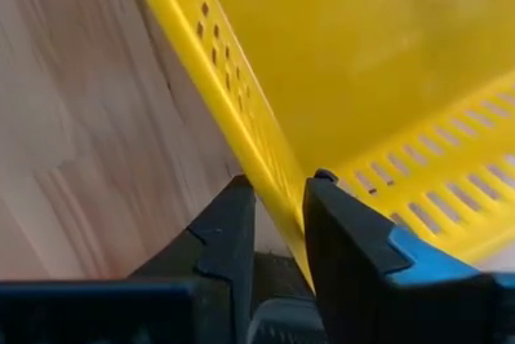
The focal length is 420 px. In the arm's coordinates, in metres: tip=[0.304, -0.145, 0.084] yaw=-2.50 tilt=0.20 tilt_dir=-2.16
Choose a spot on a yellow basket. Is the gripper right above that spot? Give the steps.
Yellow basket: at (403, 23)
Spot straight below the gripper: (280, 192)
Gap right in the picture ≈ 0.083 m
Gap up in the picture ≈ 0.037 m
Picture right, in the arm's axes = (cos(yaw), sin(yaw)) = (cos(-2.50), sin(-2.50)) = (-0.801, -0.598)
Picture up, in the arm's axes = (-sin(yaw), cos(yaw)) = (0.598, -0.801)
Move = gap right × picture right + gap up × picture up = 0.083 × (-0.801, -0.598) + 0.037 × (0.598, -0.801) = (-0.044, -0.079) m
Target = tip + move = (0.304, -0.145) + (-0.044, -0.079) = (0.260, -0.224) m
Distance to move = √((-0.044)² + (-0.079)²) = 0.090 m
Lined up (within 0.02 m)? 0.090 ≥ 0.02, so no
